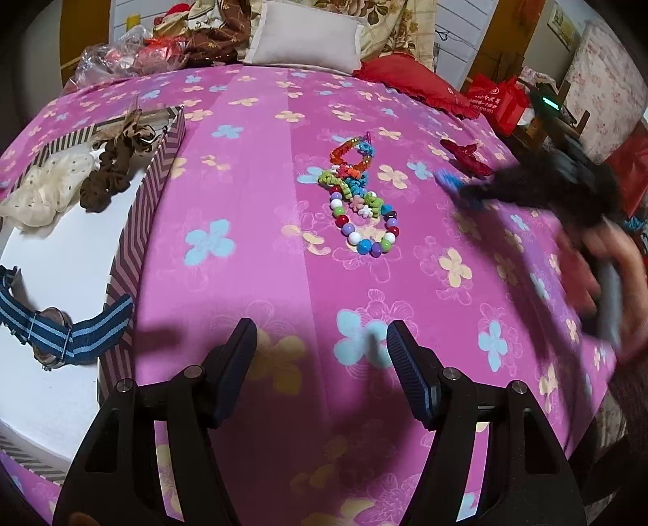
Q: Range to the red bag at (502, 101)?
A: About 29.5 in
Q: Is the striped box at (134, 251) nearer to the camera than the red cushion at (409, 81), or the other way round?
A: The striped box
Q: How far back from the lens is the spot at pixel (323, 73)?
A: About 20.2 in
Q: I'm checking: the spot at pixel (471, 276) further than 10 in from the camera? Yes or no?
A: No
